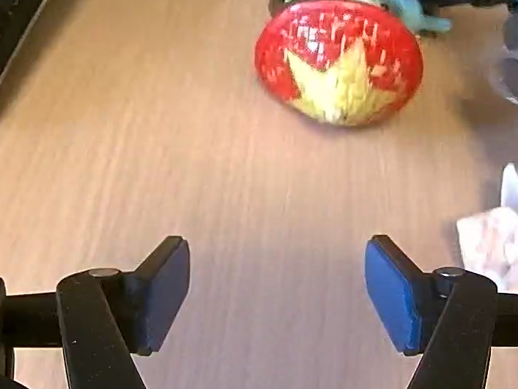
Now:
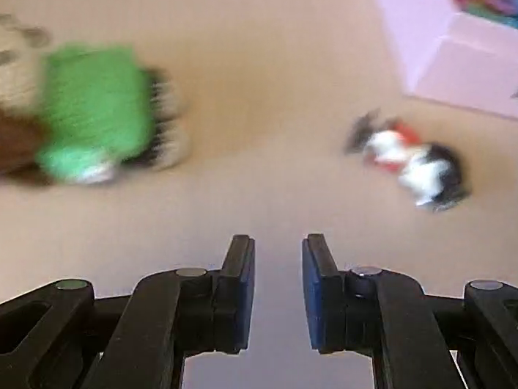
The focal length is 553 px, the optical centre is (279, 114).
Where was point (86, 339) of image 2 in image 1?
on the gripper
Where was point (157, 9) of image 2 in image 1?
hidden
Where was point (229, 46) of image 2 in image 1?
[453, 108]
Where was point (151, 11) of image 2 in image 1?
hidden
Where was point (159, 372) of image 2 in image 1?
on the gripper
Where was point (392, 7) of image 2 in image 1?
out of view
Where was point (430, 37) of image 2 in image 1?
out of view
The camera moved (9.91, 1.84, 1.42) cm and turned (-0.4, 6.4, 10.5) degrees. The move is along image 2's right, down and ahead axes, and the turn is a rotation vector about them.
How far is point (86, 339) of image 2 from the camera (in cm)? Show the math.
Same point in image 1: it moves with the camera, so can't triangulate
Estimated depth: about 8.2 cm
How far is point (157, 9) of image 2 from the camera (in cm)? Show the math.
Same point in image 1: hidden, so can't triangulate
Estimated depth: about 33.5 cm
